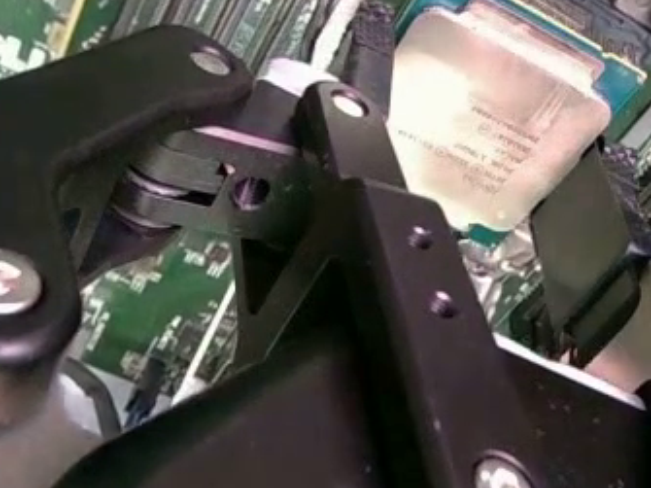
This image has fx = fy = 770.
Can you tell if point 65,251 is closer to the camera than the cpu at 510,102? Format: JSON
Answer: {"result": true}
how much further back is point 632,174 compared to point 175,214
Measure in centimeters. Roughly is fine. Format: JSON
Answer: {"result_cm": 3}
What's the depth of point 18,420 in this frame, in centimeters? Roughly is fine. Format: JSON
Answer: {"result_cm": 7}
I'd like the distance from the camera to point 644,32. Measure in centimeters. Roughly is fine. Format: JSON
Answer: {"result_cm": 15}
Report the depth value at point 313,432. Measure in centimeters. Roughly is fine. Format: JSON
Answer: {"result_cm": 7}
